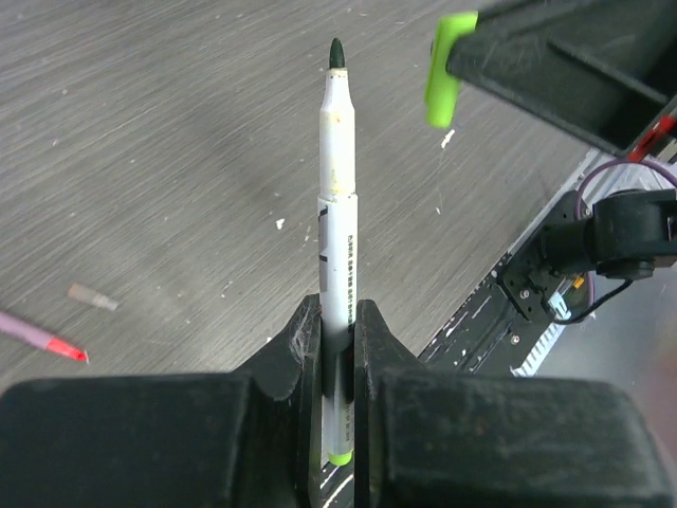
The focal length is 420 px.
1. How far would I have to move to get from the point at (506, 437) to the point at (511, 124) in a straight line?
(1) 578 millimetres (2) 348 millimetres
1
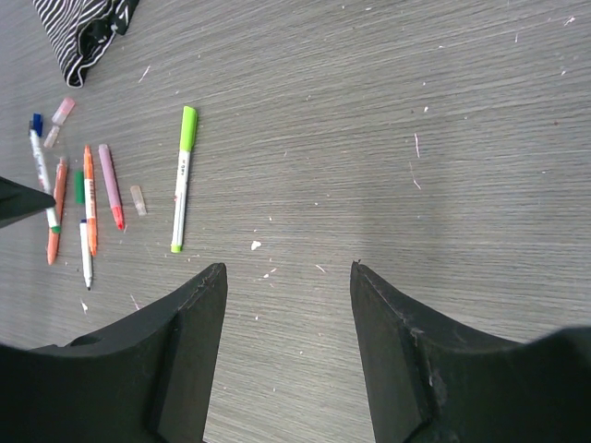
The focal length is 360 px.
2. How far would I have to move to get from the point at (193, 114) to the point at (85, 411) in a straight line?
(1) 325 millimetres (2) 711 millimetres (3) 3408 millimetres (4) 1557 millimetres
1
